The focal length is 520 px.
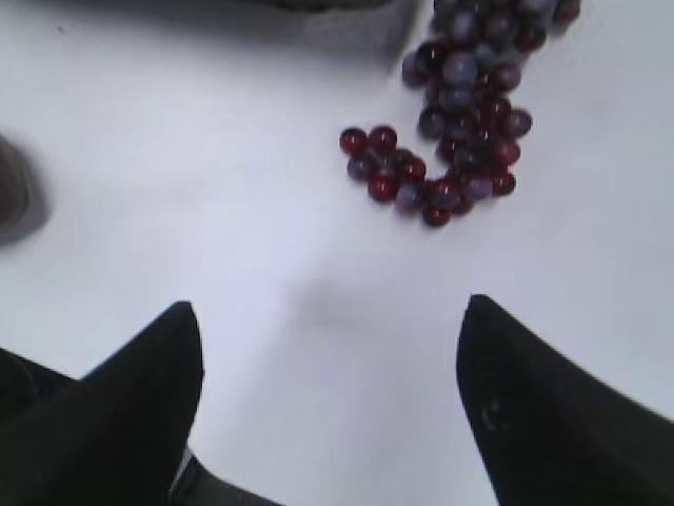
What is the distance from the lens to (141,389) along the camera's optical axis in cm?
8.6

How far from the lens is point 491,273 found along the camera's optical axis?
1.130ft

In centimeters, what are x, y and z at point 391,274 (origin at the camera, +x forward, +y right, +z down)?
(33.7, 3.4, 2.7)

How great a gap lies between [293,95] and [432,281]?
0.149m

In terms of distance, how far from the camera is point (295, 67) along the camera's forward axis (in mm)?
316

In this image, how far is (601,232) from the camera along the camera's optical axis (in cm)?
35.0

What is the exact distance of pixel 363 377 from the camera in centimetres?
34.3

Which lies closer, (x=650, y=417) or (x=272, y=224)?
(x=650, y=417)

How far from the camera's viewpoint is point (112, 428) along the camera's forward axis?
0.075 m

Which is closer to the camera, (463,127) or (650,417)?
(650,417)

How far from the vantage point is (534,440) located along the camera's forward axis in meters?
0.084

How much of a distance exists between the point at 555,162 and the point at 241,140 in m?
0.204

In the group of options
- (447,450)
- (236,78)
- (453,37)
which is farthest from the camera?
(447,450)

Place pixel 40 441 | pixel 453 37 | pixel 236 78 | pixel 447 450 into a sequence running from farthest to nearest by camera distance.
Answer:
pixel 447 450, pixel 236 78, pixel 453 37, pixel 40 441

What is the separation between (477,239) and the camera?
0.341 metres

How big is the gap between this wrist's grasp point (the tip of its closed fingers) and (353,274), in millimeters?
213

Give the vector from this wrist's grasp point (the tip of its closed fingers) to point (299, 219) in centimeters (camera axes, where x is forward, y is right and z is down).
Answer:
(20.5, -2.4, -3.4)

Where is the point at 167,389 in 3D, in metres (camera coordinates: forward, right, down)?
(0.098, -0.032, 0.029)

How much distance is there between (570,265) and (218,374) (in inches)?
9.59

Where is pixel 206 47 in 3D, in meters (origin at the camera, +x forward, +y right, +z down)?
(0.310, -0.079, -0.111)

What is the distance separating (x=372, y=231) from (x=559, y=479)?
26.0 centimetres

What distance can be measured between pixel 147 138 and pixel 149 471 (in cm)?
25.7

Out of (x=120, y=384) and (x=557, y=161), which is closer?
(x=120, y=384)

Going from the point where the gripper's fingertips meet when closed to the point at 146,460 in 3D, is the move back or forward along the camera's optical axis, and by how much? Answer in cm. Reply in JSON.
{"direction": "back", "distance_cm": 3.3}

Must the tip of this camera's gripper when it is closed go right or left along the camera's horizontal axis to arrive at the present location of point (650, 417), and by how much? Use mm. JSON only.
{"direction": "right", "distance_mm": 45}

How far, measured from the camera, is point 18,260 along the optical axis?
1.034 ft

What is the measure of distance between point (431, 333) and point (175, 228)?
0.586 feet
